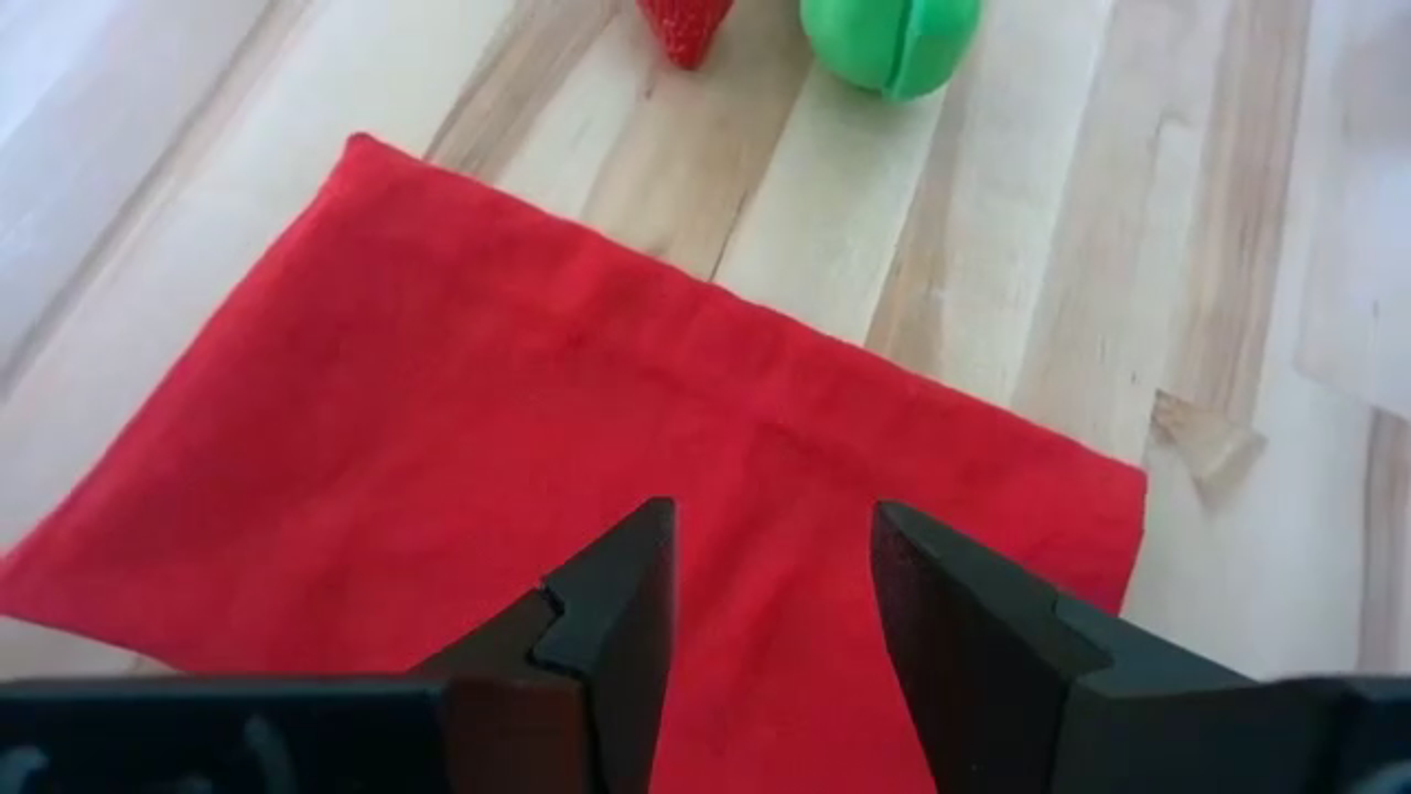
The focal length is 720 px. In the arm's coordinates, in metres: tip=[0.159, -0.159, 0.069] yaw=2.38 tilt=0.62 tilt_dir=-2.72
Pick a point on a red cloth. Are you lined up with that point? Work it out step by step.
Red cloth: pixel (596, 462)
Spot straight below the gripper: (670, 543)
Error right in the image: about -0.021 m
Error up in the image: about 0.020 m
Image right, in the arm's axes = (cos(yaw), sin(yaw)) = (cos(2.38), sin(2.38)) = (-0.724, 0.690)
Image up, in the arm's axes = (-sin(yaw), cos(yaw)) = (-0.690, -0.724)
Move = error right * image right + error up * image up = -0.021 * (-0.724, 0.690) + 0.020 * (-0.690, -0.724) = (0.001, -0.029) m
New position = tip + move = (0.159, -0.159) + (0.001, -0.029) = (0.160, -0.188) m
Distance to move = sqrt(0.001^2 + (-0.029)^2) = 0.029 m
Lined up (within 0.02 m)? 0.029 >= 0.02, so no
